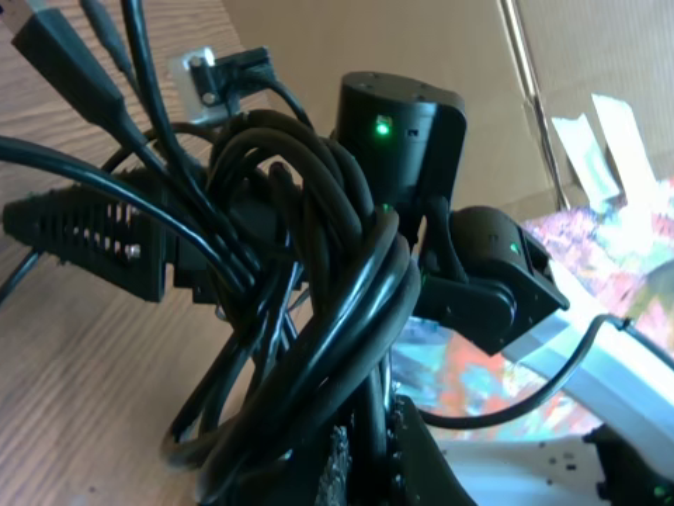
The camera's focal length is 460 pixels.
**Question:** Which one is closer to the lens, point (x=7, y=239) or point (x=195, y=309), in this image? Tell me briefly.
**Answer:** Point (x=7, y=239), it seems.

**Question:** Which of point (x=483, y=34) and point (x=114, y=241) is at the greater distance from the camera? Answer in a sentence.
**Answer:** It's point (x=483, y=34).

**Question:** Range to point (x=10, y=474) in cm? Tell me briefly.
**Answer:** 31.5 centimeters, roughly.

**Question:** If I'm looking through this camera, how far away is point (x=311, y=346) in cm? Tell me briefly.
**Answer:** Looks like 7.8 centimeters.

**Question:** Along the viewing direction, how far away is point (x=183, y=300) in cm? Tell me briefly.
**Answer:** Depth: 50.1 centimeters.

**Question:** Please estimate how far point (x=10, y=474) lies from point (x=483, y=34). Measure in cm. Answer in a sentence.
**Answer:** My estimate is 76.2 centimeters.

